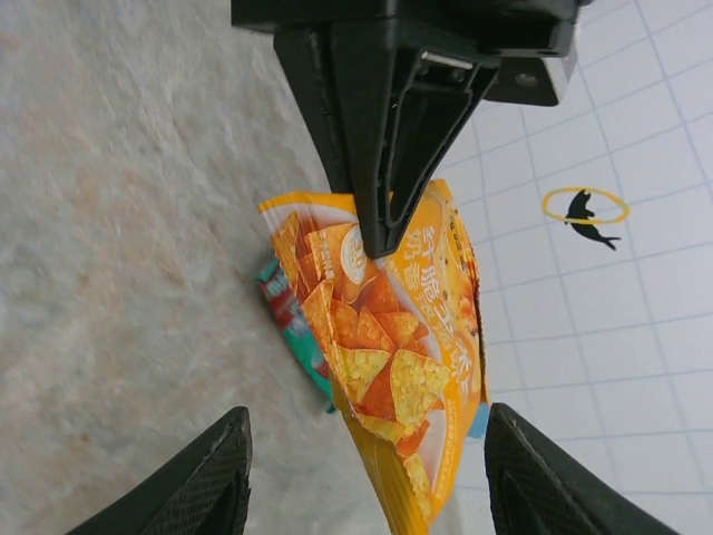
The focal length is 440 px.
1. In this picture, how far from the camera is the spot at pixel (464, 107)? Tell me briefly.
Looks like 0.152 m.
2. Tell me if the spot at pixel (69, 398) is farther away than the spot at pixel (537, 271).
Nope.
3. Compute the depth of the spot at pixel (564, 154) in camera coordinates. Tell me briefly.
Around 0.614 m.
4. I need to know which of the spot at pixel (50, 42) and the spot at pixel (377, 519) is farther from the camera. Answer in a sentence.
The spot at pixel (377, 519) lies farther out.
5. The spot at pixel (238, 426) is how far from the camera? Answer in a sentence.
The depth is 0.085 m.
